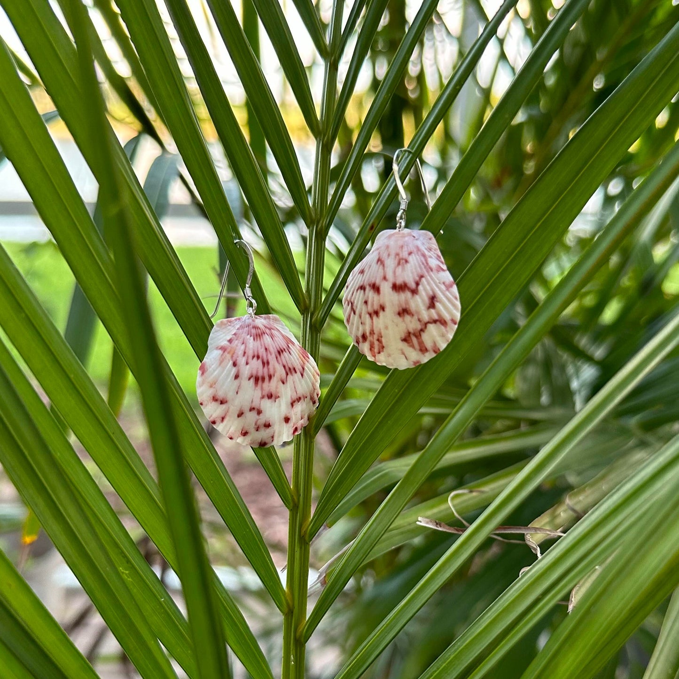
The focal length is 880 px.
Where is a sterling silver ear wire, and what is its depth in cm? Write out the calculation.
Pixel: (402, 190)
Edges: (402, 230), (407, 149)
Apparent span = √((407 − 402)² + (230 − 149)²) = 81 px
Actual span ≈ 1.7 cm
Distance = focal length × actual span ÷ apparent span = 880 × 1.7 ÷ 81 = 18.5 cm
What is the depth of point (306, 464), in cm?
19.2
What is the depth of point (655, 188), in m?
0.17
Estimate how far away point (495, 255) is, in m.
0.18
